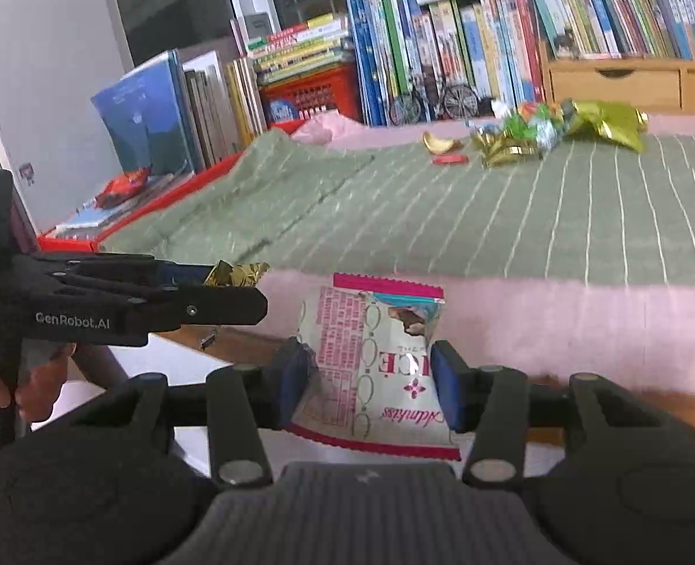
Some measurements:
2 inches — is the pink-edged packet near [376, 367] closer than that to the camera? True or false?
=> false
The spot at pixel [552, 73] from the pink-edged packet near [376, 367], distance? Round it.
=> 27 inches
am i right that the spot at pixel [297, 140] is further from camera than the spot at pixel [635, 341]
True or false?
=> true
How much further from the camera does the spot at pixel [144, 84] appear to be than the spot at pixel [11, 263]? Round it.
=> 17 inches
